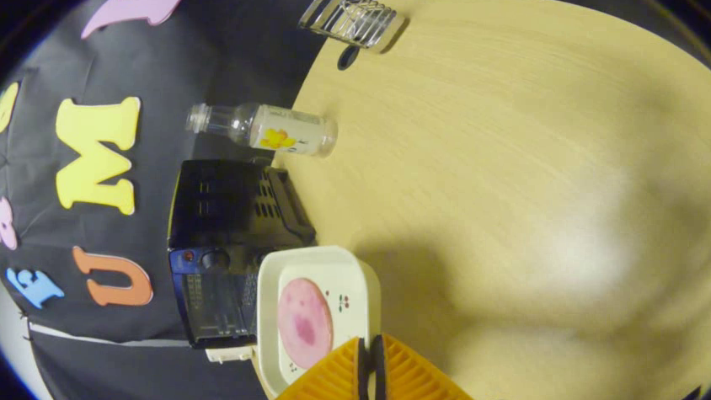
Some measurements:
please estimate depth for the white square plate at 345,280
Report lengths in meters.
0.168 m.
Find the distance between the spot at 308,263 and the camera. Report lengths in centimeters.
20.1 cm.
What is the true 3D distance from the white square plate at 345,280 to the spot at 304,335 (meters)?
0.076 m.
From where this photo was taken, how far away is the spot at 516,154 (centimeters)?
15.0 cm.
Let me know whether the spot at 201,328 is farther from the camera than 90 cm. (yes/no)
No.
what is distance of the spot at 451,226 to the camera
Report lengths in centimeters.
18.6 cm.
